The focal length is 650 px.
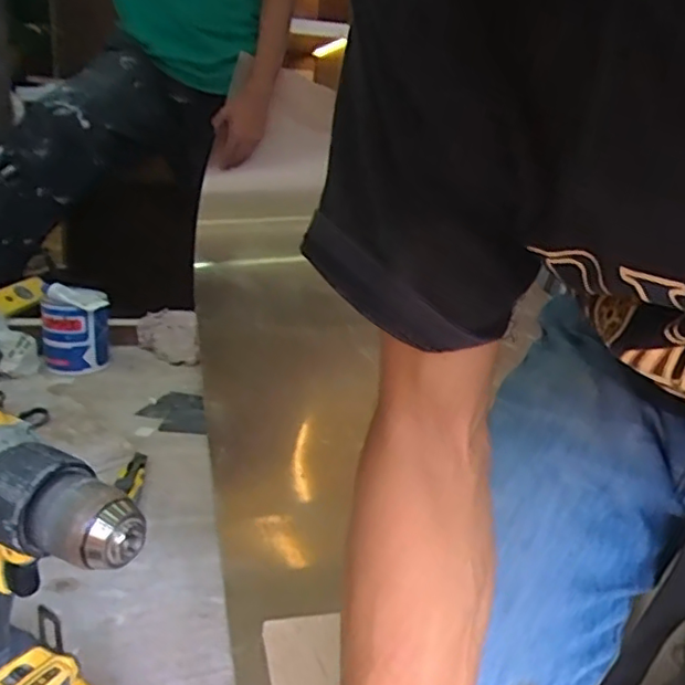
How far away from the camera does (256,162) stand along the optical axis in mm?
1596

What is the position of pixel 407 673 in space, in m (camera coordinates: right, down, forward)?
(0.028, 0.142, 0.281)

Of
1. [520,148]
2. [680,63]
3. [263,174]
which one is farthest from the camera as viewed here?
[263,174]

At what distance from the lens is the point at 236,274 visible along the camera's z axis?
1.44 metres

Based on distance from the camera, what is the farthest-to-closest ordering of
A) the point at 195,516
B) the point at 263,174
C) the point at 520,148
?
1. the point at 263,174
2. the point at 195,516
3. the point at 520,148

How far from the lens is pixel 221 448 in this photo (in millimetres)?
874

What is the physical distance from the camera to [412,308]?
27.8 cm

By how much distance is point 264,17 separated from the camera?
1621 mm

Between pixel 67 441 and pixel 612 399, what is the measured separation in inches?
26.33

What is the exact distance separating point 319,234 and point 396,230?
46 mm

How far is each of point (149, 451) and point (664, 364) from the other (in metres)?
0.70

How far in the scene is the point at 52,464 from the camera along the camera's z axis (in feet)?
1.12

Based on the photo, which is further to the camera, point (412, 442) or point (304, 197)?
point (304, 197)

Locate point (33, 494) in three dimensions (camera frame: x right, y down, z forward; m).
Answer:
(-0.155, 0.076, 0.328)

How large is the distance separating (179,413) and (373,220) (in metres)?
0.76

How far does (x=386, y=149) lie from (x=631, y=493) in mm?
285

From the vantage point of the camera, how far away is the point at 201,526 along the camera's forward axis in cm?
70.3

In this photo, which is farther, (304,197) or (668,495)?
(304,197)

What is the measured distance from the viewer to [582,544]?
413 mm

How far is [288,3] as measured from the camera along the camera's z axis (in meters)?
1.65

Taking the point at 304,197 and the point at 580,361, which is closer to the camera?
the point at 580,361

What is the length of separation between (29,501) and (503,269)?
25.5cm

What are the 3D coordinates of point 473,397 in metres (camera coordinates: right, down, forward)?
(0.065, 0.027, 0.324)
